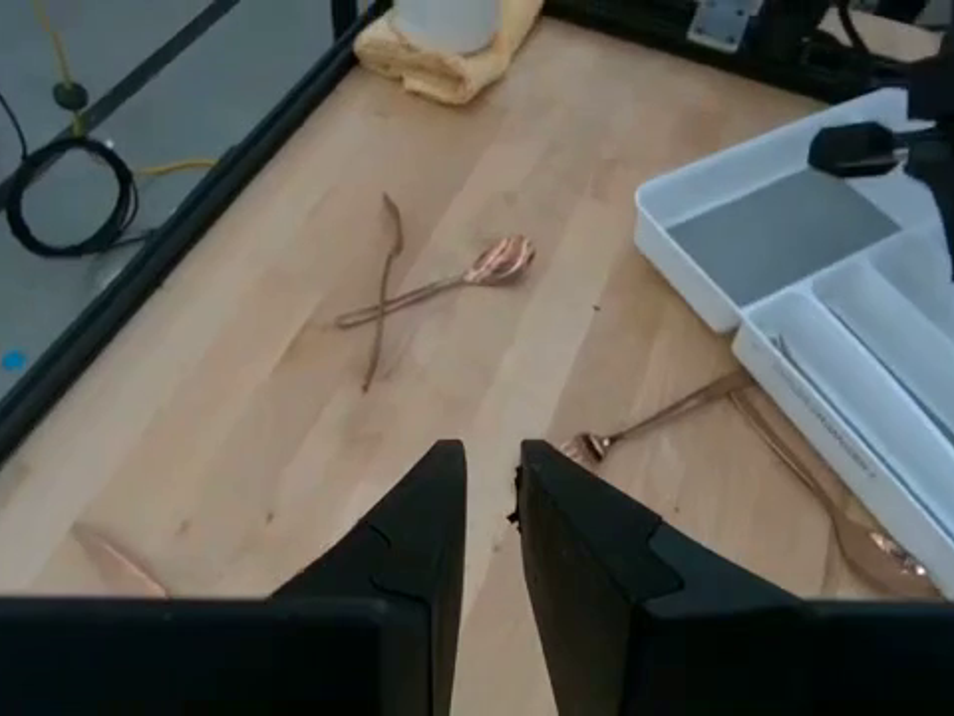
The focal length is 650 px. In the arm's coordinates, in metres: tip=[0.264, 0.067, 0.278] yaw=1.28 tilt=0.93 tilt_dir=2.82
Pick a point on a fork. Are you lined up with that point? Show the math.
Fork: at (666, 414)
Spot straight below the gripper: (430, 688)
Gap right in the picture ≈ 0.159 m
Gap up in the picture ≈ 0.169 m
Picture right, in the arm's axes = (cos(yaw), sin(yaw)) = (cos(1.28), sin(1.28)) = (0.287, 0.958)
Picture up, in the arm's axes = (-sin(yaw), cos(yaw)) = (-0.958, 0.287)
Move = gap right · picture right + gap up · picture up = 0.159 · (0.287, 0.958) + 0.169 · (-0.958, 0.287) = (-0.116, 0.201) m
New position = tip + move = (0.264, 0.067) + (-0.116, 0.201) = (0.148, 0.268) m
Distance to move = √((-0.116)² + 0.201²) = 0.232 m
Lined up (within 0.02 m)? 0.232 ≥ 0.02, so no
